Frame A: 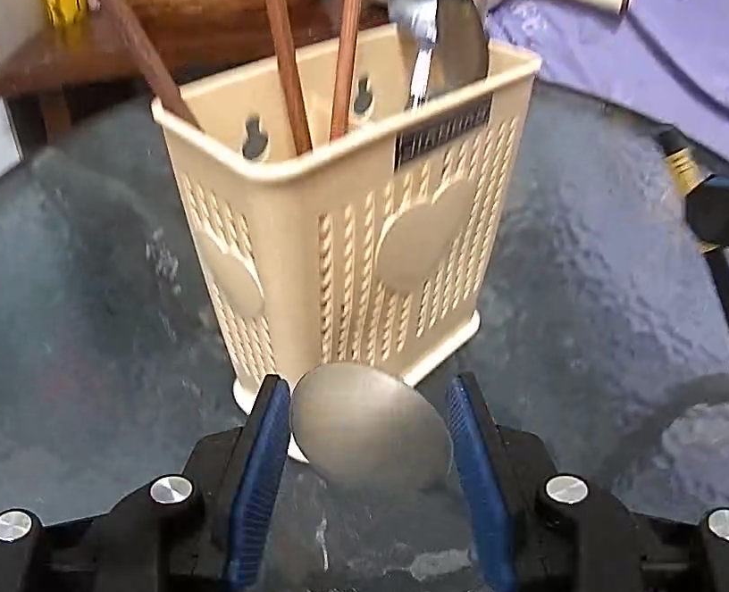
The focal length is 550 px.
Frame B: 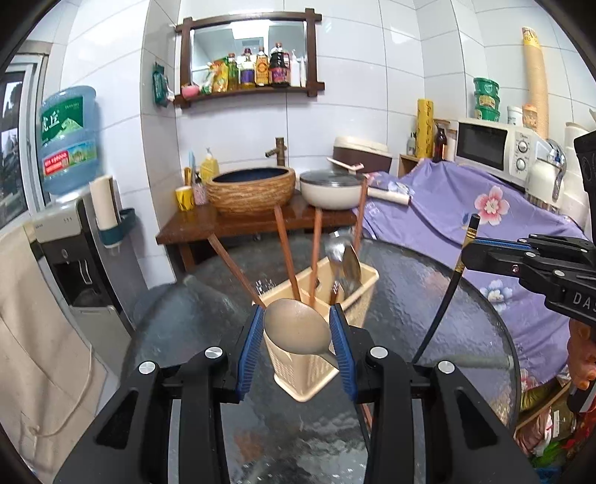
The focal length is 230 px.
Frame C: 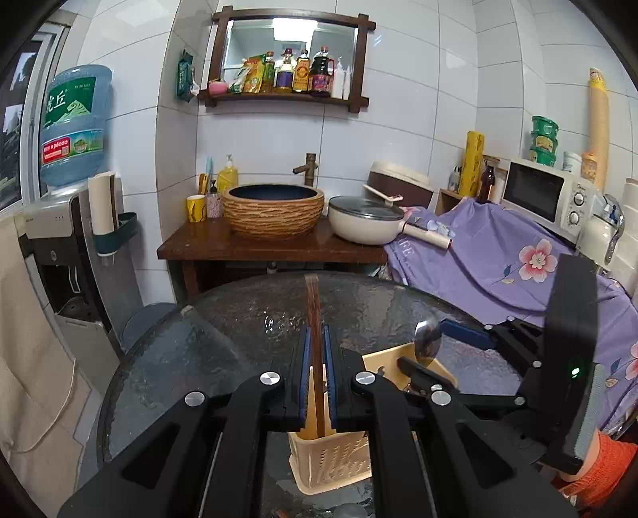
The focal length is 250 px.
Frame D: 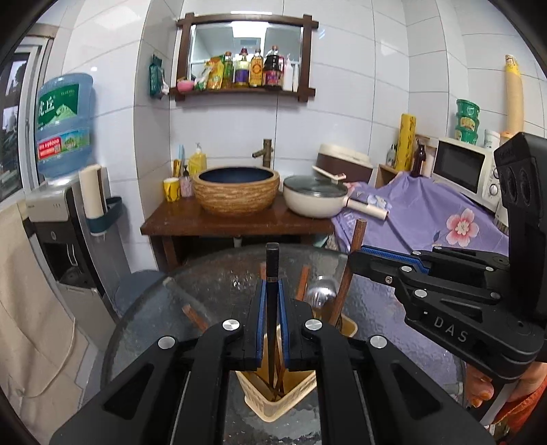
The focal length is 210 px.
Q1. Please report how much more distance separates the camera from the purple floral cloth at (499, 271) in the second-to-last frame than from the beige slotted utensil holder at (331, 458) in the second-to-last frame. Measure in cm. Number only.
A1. 57.1

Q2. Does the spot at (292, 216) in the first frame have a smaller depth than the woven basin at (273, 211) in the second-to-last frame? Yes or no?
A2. Yes.

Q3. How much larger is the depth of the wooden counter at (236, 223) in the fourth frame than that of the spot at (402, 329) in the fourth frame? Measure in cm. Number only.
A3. 42.6

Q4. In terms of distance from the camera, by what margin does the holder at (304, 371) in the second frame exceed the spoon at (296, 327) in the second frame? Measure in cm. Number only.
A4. 9.1

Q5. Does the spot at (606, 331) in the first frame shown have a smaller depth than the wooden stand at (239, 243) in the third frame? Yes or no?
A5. Yes.

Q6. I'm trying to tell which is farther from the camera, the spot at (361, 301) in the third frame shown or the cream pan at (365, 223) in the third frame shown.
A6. cream pan at (365, 223) in the third frame shown

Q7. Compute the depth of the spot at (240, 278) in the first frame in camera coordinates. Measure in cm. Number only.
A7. 18.0

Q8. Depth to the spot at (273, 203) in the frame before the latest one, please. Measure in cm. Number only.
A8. 71.9

